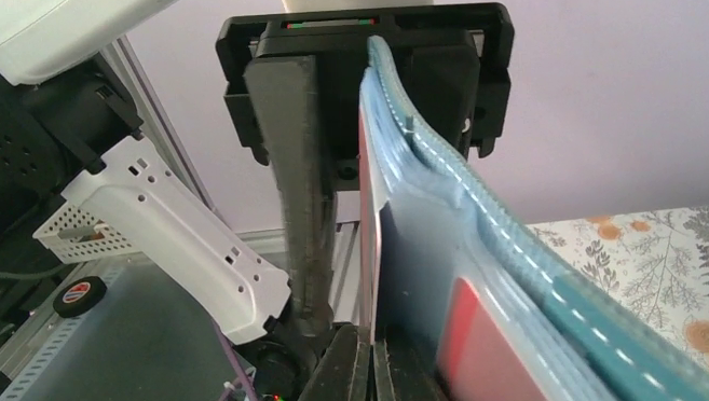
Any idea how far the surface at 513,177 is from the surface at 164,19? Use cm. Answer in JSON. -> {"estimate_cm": 52.4}
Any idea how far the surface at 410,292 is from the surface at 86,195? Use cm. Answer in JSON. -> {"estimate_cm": 33.6}
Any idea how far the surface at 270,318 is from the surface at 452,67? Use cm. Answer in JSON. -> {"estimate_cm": 32.0}
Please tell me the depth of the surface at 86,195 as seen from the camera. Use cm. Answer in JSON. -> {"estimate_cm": 34.6}
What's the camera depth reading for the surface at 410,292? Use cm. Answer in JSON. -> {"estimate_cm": 8.2}
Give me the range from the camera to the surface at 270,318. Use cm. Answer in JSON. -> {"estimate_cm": 40.4}
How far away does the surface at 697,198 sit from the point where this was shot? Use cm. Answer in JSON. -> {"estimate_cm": 62.1}
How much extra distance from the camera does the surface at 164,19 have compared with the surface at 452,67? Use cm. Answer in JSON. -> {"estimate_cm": 48.0}
